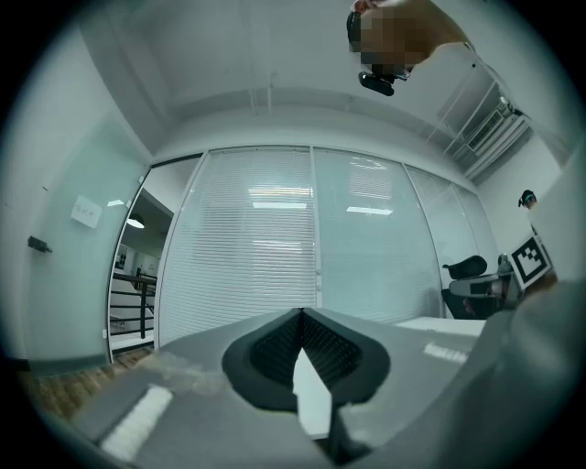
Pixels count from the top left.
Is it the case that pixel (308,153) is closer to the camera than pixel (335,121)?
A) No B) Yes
B
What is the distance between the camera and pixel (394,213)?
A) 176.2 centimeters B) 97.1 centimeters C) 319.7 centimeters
B
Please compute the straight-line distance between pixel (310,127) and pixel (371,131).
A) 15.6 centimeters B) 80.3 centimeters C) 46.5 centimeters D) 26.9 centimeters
B
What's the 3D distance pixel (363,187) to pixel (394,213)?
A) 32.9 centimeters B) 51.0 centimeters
A
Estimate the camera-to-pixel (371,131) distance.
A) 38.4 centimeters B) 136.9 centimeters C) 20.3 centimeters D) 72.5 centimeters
B
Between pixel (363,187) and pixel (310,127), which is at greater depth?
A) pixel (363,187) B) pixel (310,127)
B
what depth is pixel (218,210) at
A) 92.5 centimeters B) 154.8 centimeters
A
